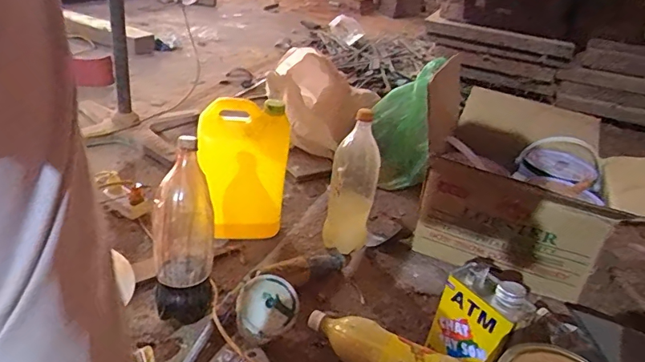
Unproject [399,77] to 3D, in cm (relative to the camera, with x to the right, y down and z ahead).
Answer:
(33.3, -45.1, 207.9)

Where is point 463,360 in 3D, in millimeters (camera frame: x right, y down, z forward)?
(214, 274, 728)

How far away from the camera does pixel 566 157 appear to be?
46.47 inches

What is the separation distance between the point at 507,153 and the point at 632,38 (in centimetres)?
149.4

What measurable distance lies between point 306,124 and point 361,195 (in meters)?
0.412

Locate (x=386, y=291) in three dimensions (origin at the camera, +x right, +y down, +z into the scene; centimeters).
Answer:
(12.7, 22.1, 95.4)

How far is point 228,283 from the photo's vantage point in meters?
0.894

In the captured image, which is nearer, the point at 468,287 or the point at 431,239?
the point at 468,287

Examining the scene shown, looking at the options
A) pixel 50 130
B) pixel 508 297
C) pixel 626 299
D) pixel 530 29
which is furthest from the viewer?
pixel 530 29

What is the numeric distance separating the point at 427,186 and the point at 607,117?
4.989ft

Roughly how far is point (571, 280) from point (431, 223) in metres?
0.293

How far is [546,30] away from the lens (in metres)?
2.028

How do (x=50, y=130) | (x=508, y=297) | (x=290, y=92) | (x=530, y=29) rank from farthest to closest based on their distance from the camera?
(x=530, y=29), (x=290, y=92), (x=508, y=297), (x=50, y=130)

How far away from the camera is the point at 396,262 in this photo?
3.362ft

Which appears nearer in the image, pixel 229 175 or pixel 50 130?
pixel 50 130

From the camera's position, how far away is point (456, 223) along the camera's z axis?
0.999 m

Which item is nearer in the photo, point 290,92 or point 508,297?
point 508,297

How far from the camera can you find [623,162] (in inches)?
45.02

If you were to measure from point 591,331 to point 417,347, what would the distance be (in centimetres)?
31.9

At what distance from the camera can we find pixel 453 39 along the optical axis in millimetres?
2178

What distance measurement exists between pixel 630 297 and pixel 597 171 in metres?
0.289

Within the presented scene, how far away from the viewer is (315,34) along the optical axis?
9.333ft

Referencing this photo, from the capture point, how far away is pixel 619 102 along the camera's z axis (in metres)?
2.015
